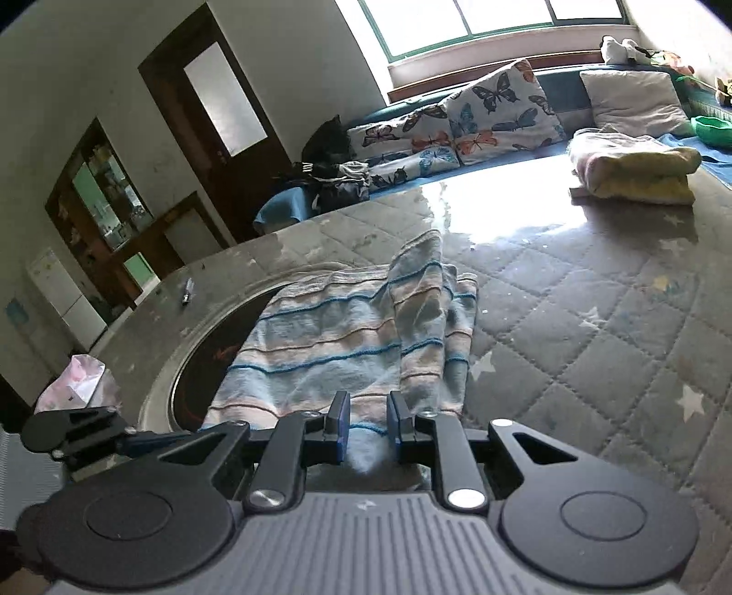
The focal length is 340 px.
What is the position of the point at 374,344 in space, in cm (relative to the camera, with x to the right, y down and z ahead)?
(0.6, 2.1, 25.9)

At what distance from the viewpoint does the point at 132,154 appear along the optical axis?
2411 millimetres

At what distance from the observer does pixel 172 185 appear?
2575mm

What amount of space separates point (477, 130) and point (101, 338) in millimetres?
4807

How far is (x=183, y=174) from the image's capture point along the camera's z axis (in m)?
2.488

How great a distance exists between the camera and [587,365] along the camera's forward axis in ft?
0.577

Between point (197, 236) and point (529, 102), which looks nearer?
point (529, 102)

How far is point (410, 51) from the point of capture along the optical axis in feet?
6.770

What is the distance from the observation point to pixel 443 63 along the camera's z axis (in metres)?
1.968

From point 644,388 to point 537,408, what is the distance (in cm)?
7.0

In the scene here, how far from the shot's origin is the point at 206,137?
2.460 meters

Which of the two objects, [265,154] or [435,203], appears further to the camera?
[265,154]

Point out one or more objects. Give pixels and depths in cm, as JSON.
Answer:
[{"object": "towel", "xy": [330, 339], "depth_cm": 28.3}, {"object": "round dark inset", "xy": [206, 362], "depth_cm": 39.4}, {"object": "pen", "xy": [188, 291], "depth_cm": 61.6}]

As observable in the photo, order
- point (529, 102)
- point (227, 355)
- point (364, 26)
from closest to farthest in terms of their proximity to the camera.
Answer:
point (227, 355)
point (529, 102)
point (364, 26)

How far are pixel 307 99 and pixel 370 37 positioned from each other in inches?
30.12

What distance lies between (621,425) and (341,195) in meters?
1.599

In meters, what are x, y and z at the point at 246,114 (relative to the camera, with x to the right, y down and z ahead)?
(-1.035, -1.751, 2.416)

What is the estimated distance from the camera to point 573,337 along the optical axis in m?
0.196
